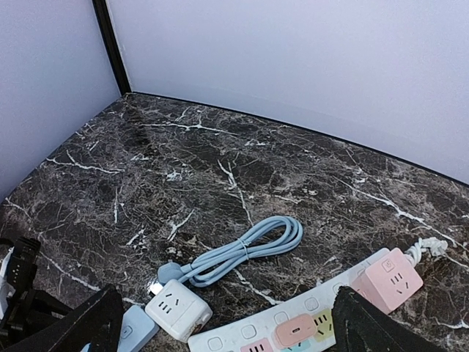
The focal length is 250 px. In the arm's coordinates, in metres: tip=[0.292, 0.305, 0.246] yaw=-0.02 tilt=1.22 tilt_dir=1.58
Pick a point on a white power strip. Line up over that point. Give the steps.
White power strip: at (269, 330)
Spot straight below the gripper: (242, 350)
Error right in the image ≈ 0.032 m
Error up in the image ≈ 0.021 m
Image right, in the arm's axes = (cos(yaw), sin(yaw)) = (cos(-0.02), sin(-0.02)) = (1.000, -0.020)
Image up, in the arm's axes = (-sin(yaw), cos(yaw)) = (0.020, 1.000)
Move = error right × image right + error up × image up = 0.032 × (1.000, -0.020) + 0.021 × (0.020, 1.000) = (0.032, 0.020) m
Target = tip + move = (0.292, 0.305) + (0.032, 0.020) = (0.324, 0.325) m
Distance to move = √(0.032² + 0.020²) = 0.038 m
Already lined up (within 0.02 m)? 0.038 ≥ 0.02, so no
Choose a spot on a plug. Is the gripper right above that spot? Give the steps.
Plug: at (181, 313)
Spot straight below the gripper: (242, 350)
Error right in the image ≈ -0.067 m
Error up in the image ≈ 0.037 m
Image right, in the arm's axes = (cos(yaw), sin(yaw)) = (cos(-0.02), sin(-0.02)) = (1.000, -0.020)
Image up, in the arm's axes = (-sin(yaw), cos(yaw)) = (0.020, 1.000)
Move = error right × image right + error up × image up = -0.067 × (1.000, -0.020) + 0.037 × (0.020, 1.000) = (-0.066, 0.038) m
Target = tip + move = (0.292, 0.305) + (-0.066, 0.038) = (0.226, 0.343) m
Distance to move = √((-0.066)² + 0.038²) = 0.076 m
Lined up (within 0.02 m)? 0.076 ≥ 0.02, so no
